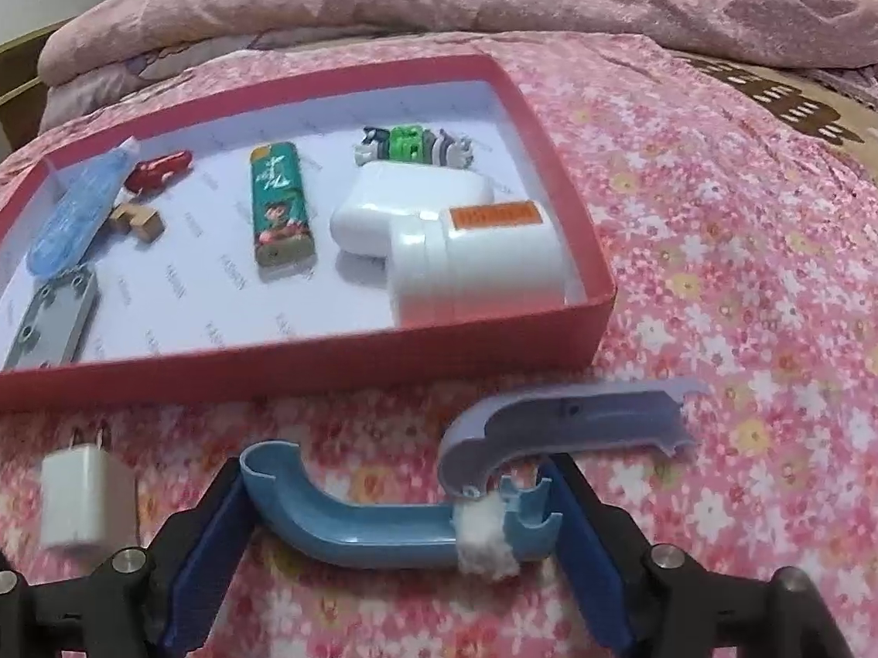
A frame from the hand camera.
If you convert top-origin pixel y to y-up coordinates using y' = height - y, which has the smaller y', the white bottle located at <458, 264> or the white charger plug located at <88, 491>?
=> the white charger plug
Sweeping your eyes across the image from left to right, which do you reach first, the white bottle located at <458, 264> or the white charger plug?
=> the white charger plug
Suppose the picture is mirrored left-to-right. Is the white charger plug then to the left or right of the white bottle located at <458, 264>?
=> right
